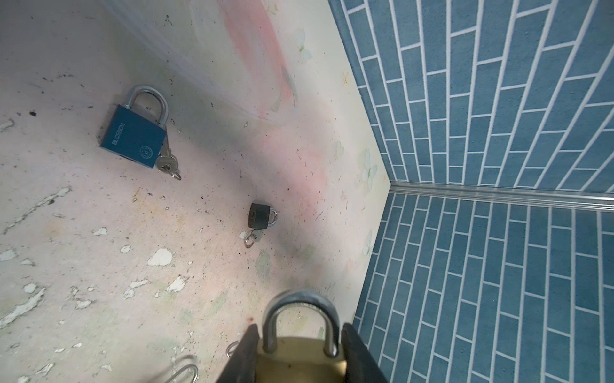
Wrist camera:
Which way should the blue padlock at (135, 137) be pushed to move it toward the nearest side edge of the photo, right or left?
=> Left.
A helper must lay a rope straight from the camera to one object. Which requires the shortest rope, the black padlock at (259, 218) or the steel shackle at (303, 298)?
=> The steel shackle.
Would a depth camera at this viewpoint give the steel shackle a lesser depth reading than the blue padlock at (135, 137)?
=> Yes.
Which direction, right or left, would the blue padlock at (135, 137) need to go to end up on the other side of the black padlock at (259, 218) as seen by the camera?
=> Right.
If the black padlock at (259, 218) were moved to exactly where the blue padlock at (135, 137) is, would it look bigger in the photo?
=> Yes.
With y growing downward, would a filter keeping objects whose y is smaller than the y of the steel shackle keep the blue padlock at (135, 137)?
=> Yes.
